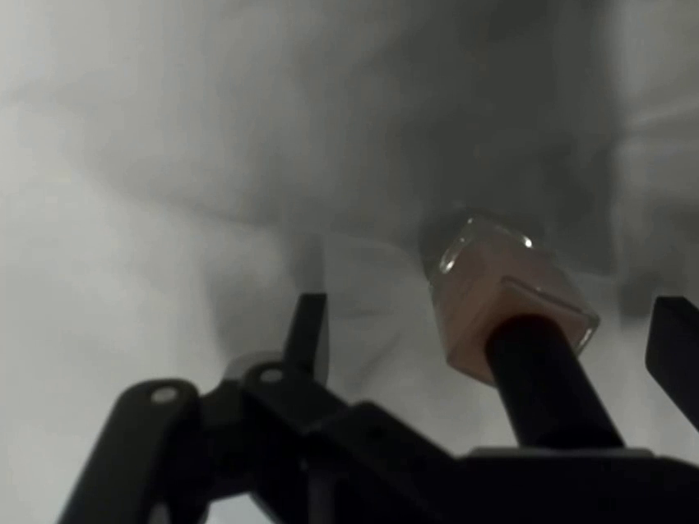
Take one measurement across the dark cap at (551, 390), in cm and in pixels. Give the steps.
Real size ≈ 1.8 cm
Edges: (508, 415), (584, 373)
Size in the image = √((584 - 508)² + (415 - 373)²) = 87 px
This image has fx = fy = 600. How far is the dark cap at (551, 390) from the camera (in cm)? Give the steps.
Depth = focal length × real size / size in the image = 600 × 1.8 / 87 = 12.4 cm
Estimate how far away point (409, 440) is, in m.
0.09
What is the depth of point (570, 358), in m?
0.13
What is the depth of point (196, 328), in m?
0.18
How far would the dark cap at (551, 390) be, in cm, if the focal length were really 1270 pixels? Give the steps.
Depth = focal length × real size / size in the image = 1270 × 1.8 / 87 = 26.3 cm
